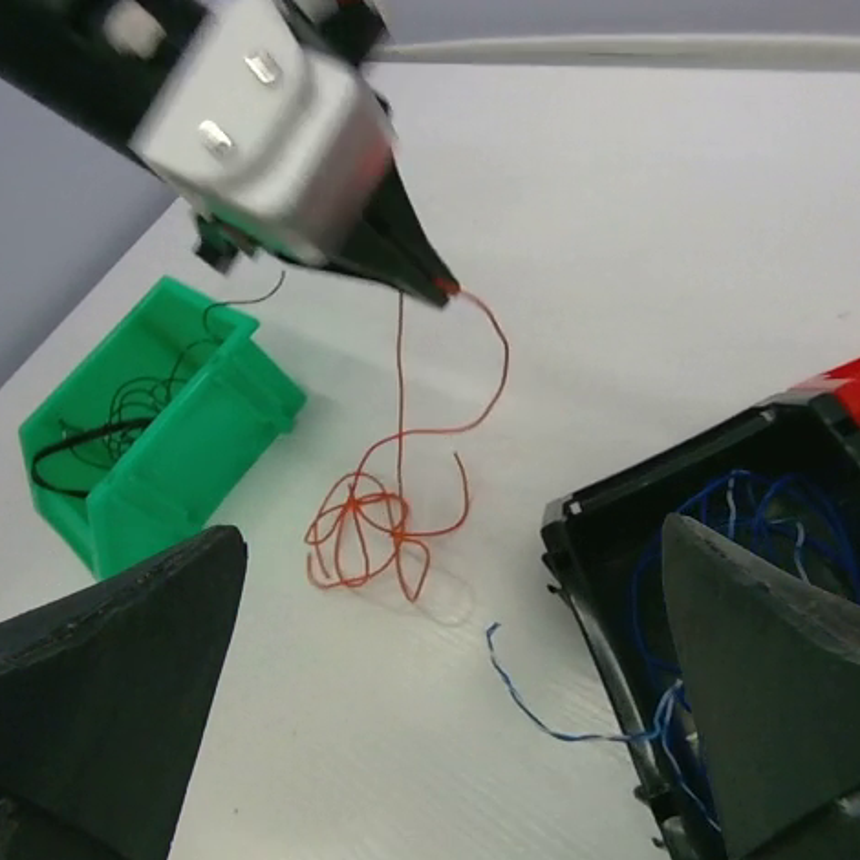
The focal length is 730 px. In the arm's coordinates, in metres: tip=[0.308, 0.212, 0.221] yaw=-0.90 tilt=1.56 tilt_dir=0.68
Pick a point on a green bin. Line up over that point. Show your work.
Green bin: at (189, 476)
Spot straight below the gripper: (643, 774)
Error right in the picture ≈ -0.245 m
Error up in the picture ≈ 0.187 m
Picture right, in the arm's axes = (cos(yaw), sin(yaw)) = (cos(-0.90), sin(-0.90)) = (0.622, -0.783)
Picture up, in the arm's axes = (-sin(yaw), cos(yaw)) = (0.783, 0.622)
Move = error right × picture right + error up × picture up = -0.245 × (0.622, -0.783) + 0.187 × (0.783, 0.622) = (-0.006, 0.308) m
Target = tip + move = (0.308, 0.212) + (-0.006, 0.308) = (0.302, 0.520) m
Distance to move = √((-0.006)² + 0.308²) = 0.308 m
Already lined up (within 0.02 m)? 0.308 ≥ 0.02, so no
